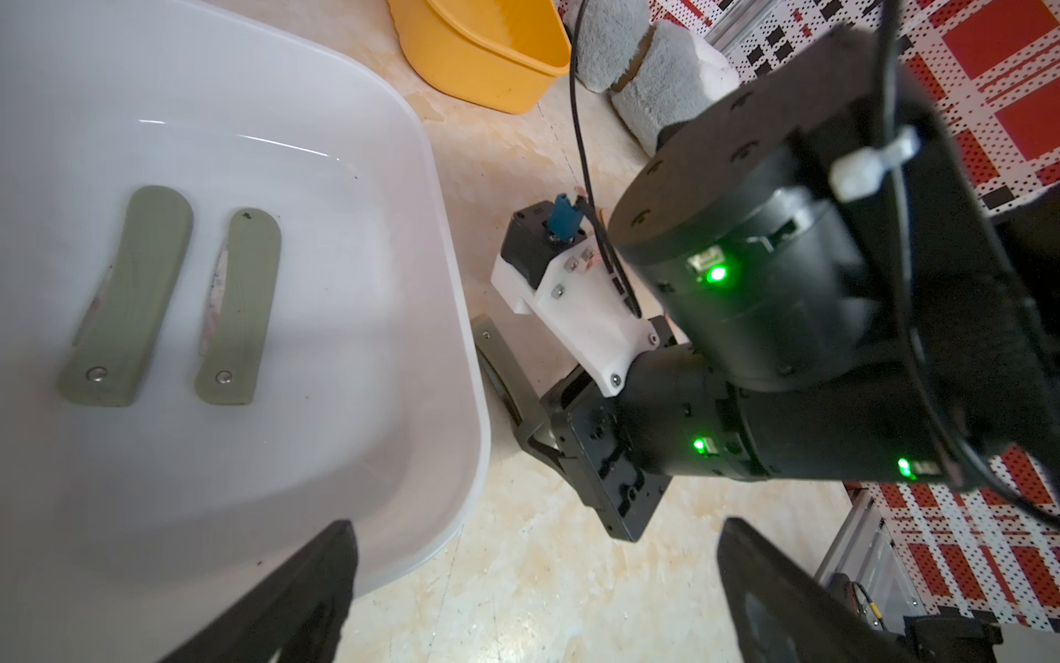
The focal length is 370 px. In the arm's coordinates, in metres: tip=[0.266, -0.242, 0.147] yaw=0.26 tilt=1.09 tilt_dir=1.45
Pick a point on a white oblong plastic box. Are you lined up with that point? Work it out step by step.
White oblong plastic box: pixel (160, 500)
Going straight down, the gripper lands at: (431, 541)
Offset right in the image ≈ -0.095 m
Offset up in the image ≈ 0.014 m
Image right, in the arm's axes = (cos(yaw), sin(yaw)) = (cos(0.26), sin(0.26)) = (0.966, 0.257)
Image up, in the arm's axes = (-sin(yaw), cos(yaw)) = (-0.257, 0.966)
Move = offset right × image right + offset up × image up = -0.095 × (0.966, 0.257) + 0.014 × (-0.257, 0.966) = (-0.095, -0.011) m
New position = tip + move = (0.266, -0.242) + (-0.095, -0.011) = (0.171, -0.253) m
Length of the move = √((-0.095)² + (-0.011)²) = 0.096 m
Lined up (within 0.02 m)? 0.096 ≥ 0.02, so no
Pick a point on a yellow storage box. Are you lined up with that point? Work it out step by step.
Yellow storage box: pixel (487, 49)
Going straight down, the gripper lands at: (431, 541)
Offset right in the image ≈ 0.002 m
Offset up in the image ≈ 0.325 m
Image right, in the arm's axes = (cos(yaw), sin(yaw)) = (cos(0.26), sin(0.26)) = (0.966, 0.257)
Image up, in the arm's axes = (-sin(yaw), cos(yaw)) = (-0.257, 0.966)
Move = offset right × image right + offset up × image up = 0.002 × (0.966, 0.257) + 0.325 × (-0.257, 0.966) = (-0.082, 0.314) m
New position = tip + move = (0.266, -0.242) + (-0.082, 0.314) = (0.184, 0.072) m
Length of the move = √((-0.082)² + 0.314²) = 0.325 m
Lined up (within 0.02 m)? 0.325 ≥ 0.02, so no
